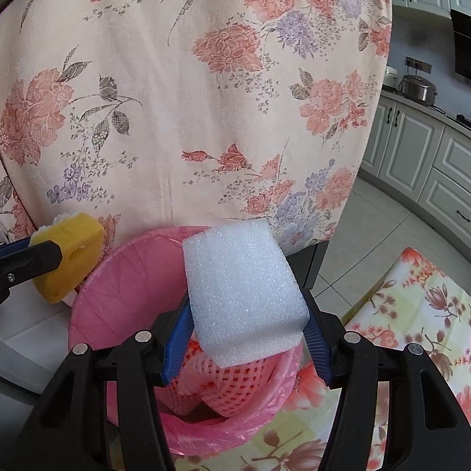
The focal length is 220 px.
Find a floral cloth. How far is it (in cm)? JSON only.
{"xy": [139, 115], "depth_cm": 20.2}
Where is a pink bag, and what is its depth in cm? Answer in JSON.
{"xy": [141, 282], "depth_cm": 28.5}
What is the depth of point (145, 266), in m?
0.279
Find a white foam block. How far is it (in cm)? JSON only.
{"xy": [248, 304], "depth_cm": 9.6}
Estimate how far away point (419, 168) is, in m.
1.144
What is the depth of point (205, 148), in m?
0.275
